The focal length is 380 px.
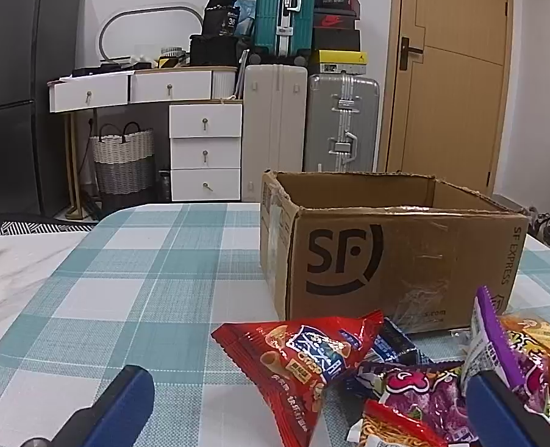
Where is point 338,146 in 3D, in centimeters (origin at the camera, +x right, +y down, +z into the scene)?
(33.6, -42.1, 197.7)

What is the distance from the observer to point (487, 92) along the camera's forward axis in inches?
99.07

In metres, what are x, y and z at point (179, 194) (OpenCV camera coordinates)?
(-0.548, -0.170, 2.112)

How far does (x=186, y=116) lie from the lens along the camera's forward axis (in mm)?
1975

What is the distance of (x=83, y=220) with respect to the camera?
7.040ft

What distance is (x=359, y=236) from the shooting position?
0.29 metres

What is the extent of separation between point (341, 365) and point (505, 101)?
123.74 inches

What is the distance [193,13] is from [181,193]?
1.31 m

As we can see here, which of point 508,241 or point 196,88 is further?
point 196,88

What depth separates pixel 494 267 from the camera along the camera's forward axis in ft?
1.03

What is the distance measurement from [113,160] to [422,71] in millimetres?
2179

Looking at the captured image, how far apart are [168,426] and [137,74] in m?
2.08

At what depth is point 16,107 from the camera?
1.92 meters

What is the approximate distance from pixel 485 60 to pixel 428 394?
3.06 meters

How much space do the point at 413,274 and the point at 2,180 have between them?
8.680 feet

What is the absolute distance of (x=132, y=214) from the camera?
0.66 meters

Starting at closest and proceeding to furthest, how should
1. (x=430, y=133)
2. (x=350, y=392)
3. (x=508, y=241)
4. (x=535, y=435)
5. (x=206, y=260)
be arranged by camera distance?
(x=535, y=435) → (x=350, y=392) → (x=508, y=241) → (x=206, y=260) → (x=430, y=133)

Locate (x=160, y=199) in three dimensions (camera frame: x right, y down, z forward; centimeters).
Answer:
(-70.3, -15.8, 223.7)

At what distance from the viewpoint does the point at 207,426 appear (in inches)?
9.27

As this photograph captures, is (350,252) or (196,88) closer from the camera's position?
(350,252)

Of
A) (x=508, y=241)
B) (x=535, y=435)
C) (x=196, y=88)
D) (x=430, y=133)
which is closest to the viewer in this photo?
(x=535, y=435)

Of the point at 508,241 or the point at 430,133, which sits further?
the point at 430,133

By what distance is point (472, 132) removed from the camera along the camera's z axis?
103.05 inches
